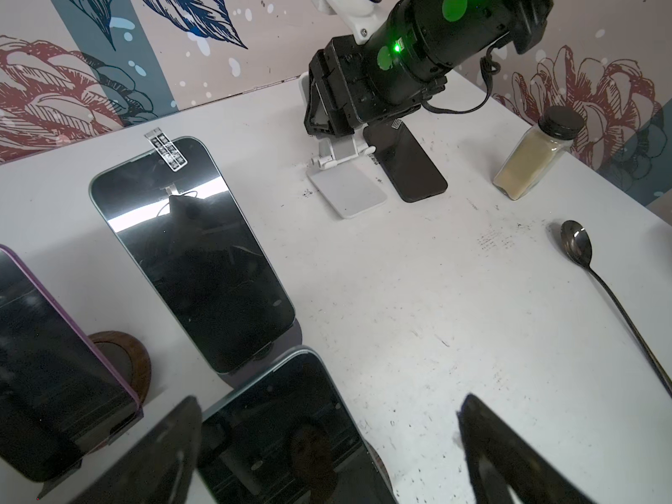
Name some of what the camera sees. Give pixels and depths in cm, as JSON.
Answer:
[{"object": "dark phone", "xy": [290, 427], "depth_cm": 14.2}, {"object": "spice jar", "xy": [537, 153], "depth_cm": 34.4}, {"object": "white folding phone stand", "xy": [347, 191], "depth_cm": 38.5}, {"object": "spoon", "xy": [625, 315], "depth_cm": 32.0}]

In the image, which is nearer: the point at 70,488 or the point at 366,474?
the point at 366,474

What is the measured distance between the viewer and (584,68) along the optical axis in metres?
0.463

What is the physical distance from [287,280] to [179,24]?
1.307 feet

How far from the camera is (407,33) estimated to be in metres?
0.195

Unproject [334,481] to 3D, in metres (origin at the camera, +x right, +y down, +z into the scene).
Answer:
(-0.001, 0.113, 0.151)

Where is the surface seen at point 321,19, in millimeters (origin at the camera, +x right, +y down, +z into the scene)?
(-28, -399, 509)

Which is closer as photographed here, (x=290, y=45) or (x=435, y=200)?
(x=435, y=200)

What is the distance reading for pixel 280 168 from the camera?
1.312 ft

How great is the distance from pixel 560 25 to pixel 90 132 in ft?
2.531

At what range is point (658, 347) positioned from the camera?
0.311 metres

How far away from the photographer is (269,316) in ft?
0.703

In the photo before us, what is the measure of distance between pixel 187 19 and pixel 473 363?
22.38 inches

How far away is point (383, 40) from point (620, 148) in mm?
495

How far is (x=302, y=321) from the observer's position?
29.3 centimetres

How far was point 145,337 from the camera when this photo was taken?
10.72 inches

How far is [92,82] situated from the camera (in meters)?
0.393

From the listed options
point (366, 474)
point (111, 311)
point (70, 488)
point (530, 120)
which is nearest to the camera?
point (366, 474)
